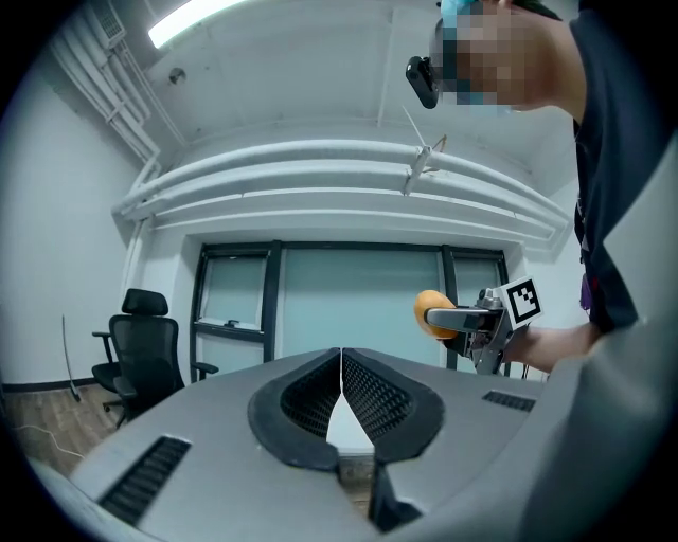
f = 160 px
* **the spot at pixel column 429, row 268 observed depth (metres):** 1.53
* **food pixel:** column 431, row 299
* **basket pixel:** no basket visible
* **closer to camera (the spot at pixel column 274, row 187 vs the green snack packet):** not in frame
